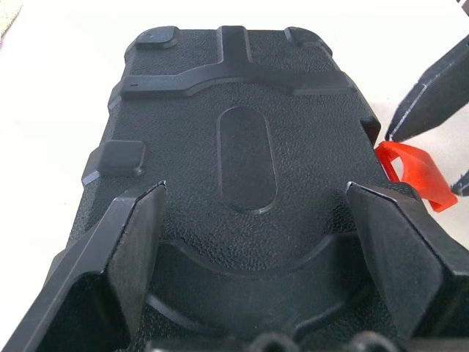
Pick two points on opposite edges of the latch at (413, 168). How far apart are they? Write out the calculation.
Physical size ≈ 3.8 cm
Edge pixels: (379, 144), (457, 200)
Size in pixels = √((457 - 379)² + (200 - 144)²) = 96 px
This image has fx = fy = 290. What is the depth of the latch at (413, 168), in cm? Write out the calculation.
Distance = focal length · physical size / size in pixels = 290 · 3.8 / 96 = 11.5 cm
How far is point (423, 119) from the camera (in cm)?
12.5
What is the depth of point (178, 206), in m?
0.102
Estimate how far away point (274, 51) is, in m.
0.160
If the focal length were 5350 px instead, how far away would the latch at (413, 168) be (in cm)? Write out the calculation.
Distance = focal length · physical size / size in pixels = 5350 · 3.8 / 96 = 211.8 cm
